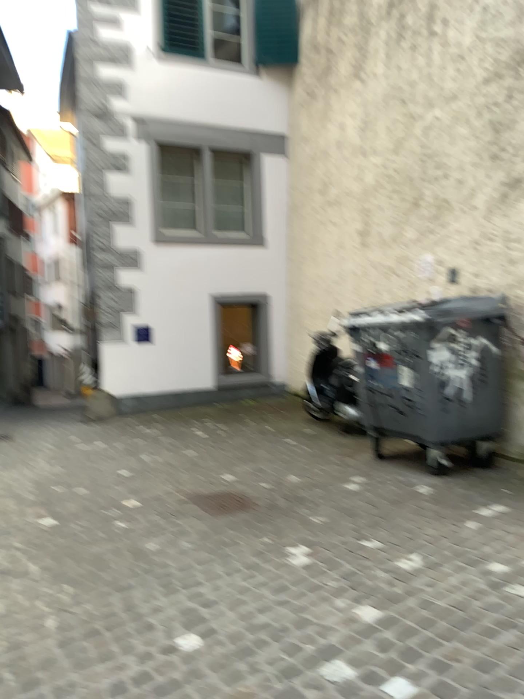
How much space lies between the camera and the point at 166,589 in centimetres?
294

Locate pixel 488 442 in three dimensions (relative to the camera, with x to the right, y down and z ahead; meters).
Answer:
(1.71, 0.75, 4.33)

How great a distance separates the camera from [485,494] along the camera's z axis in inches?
154

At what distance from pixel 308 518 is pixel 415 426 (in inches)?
50.3

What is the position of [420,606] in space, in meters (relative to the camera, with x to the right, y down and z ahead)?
(0.69, 1.14, 2.51)

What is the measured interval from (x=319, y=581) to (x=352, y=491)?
1444 mm

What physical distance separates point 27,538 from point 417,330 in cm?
308

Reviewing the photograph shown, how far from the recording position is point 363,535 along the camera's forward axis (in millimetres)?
3363

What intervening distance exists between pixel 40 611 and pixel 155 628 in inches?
26.7

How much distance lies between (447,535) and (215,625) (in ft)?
4.75

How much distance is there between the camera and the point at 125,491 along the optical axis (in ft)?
15.0

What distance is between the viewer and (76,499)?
436 centimetres

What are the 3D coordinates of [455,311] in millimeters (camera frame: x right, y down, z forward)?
(1457, -228, 4324)

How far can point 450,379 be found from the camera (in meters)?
4.28

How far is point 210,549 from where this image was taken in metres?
3.39

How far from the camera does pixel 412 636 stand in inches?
90.2

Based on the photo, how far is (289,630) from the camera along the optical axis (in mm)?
2398
